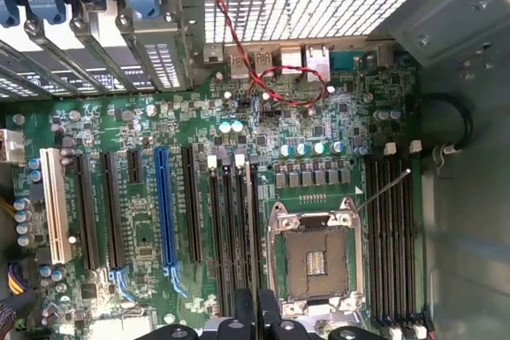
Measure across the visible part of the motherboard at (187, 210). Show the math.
Actual span ~ 32.0 cm
Endpoints: (17, 220), (420, 198)
Span in the image = sqrt((420 - 17)**2 + (220 - 198)**2) = 404 px
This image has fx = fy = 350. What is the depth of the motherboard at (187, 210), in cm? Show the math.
Depth = focal length * actual span / span in the image = 350 * 32.0 / 404 = 27.7 cm
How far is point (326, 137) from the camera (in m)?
0.28
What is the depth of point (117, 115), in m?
0.27
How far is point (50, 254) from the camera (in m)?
0.27
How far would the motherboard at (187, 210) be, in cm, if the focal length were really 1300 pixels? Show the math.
Depth = focal length * actual span / span in the image = 1300 * 32.0 / 404 = 103.0 cm
